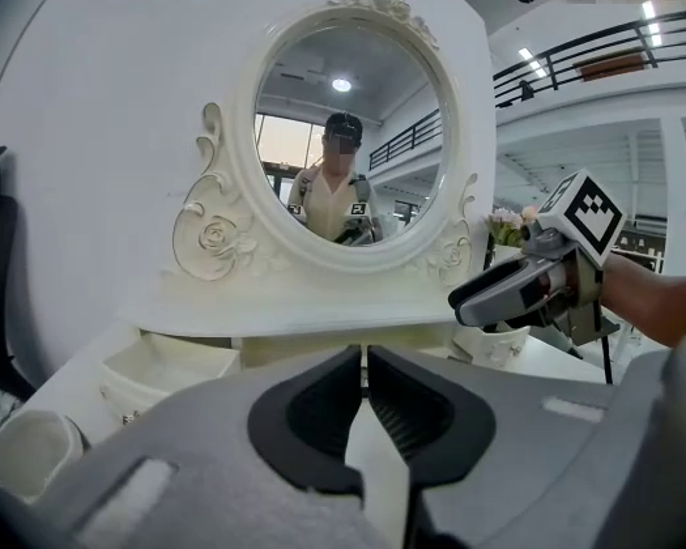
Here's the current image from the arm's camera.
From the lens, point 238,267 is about 330 mm away.
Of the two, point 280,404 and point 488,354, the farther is point 488,354.
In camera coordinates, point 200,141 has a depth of 250 mm.
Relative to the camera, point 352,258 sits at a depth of 375 mm.
